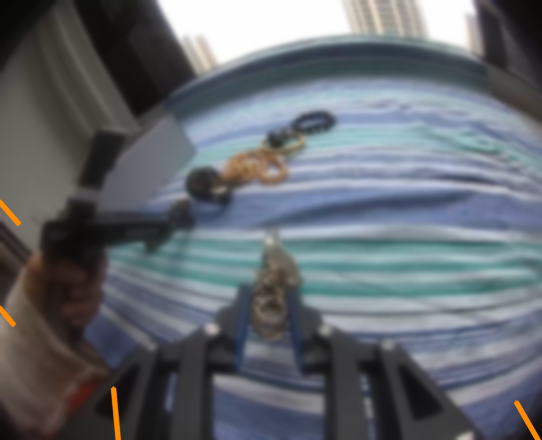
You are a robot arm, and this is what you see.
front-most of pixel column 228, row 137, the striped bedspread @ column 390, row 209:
The striped bedspread @ column 390, row 209
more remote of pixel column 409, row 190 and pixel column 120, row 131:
Pixel column 409, row 190
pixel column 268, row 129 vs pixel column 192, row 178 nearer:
Pixel column 192, row 178
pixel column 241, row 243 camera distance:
199 mm
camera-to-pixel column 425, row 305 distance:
109 mm
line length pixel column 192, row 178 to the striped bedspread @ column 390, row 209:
231 mm
